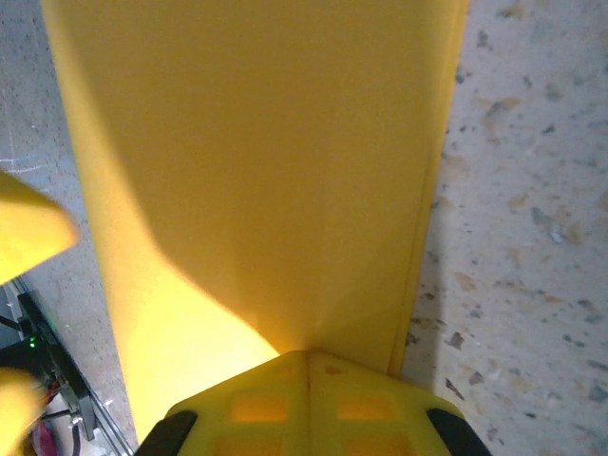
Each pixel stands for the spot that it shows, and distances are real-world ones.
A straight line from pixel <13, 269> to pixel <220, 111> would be 9.7 centimeters long.
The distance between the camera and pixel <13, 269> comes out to 12.6 centimeters.
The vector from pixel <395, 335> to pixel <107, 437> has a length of 37.0 centimeters.
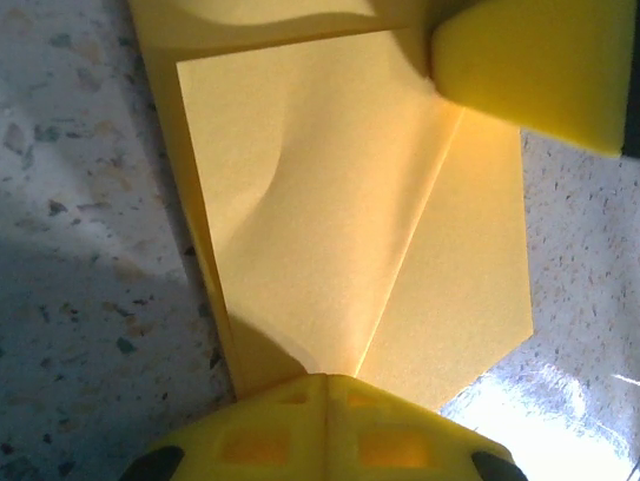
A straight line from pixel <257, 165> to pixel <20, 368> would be 4.5 centimeters long.
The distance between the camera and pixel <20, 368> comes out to 6.2 centimeters.
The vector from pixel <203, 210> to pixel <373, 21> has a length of 4.9 centimeters.
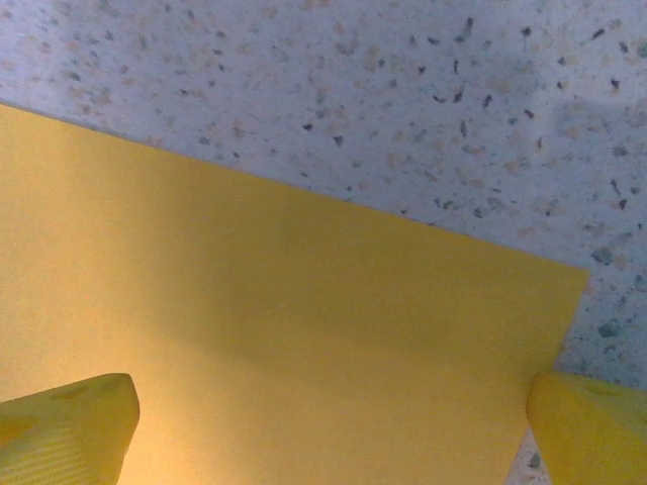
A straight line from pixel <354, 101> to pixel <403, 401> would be 7.8 centimeters long.
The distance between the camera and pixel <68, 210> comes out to 12.1 centimeters.
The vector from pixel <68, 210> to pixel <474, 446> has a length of 13.4 centimeters.
